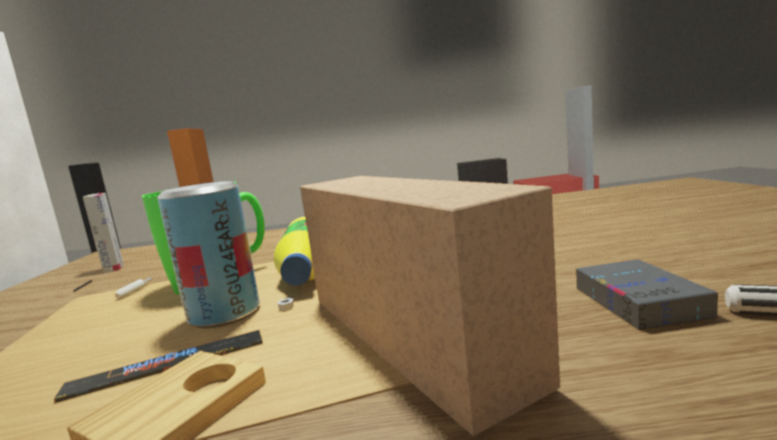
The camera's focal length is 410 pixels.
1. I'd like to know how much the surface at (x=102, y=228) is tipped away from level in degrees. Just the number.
90
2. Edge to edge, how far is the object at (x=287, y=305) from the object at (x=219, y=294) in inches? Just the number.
0.8
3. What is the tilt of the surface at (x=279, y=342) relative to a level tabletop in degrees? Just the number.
0
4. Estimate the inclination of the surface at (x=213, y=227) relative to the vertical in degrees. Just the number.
0
